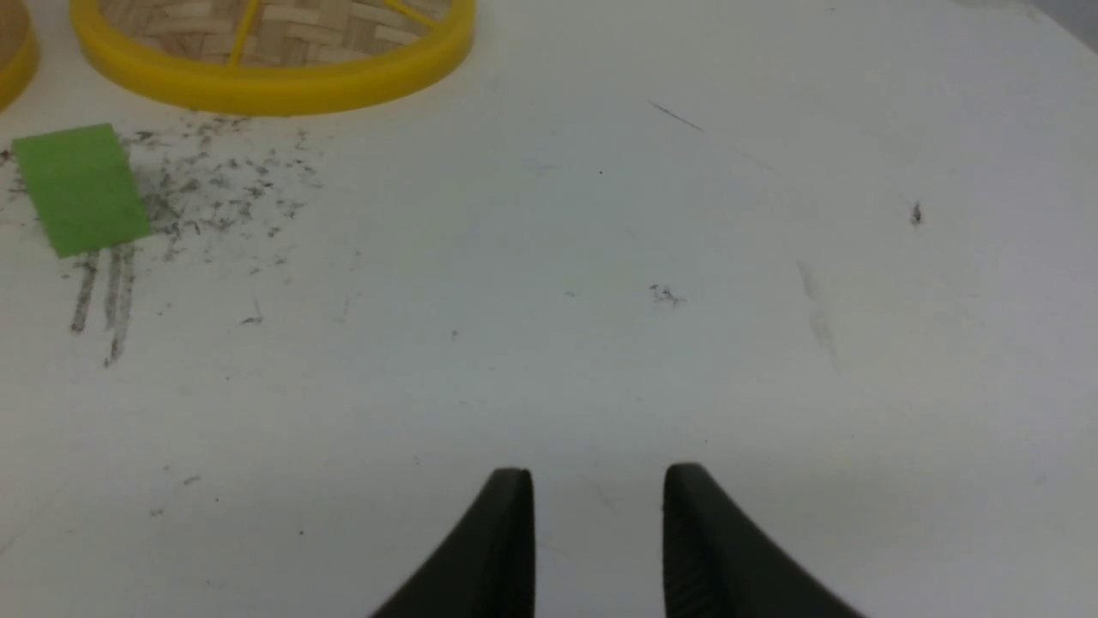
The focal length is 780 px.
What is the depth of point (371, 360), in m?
0.28
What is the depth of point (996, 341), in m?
0.31
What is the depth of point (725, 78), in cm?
45.9
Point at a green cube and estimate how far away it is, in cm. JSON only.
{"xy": [74, 164], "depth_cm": 28.8}
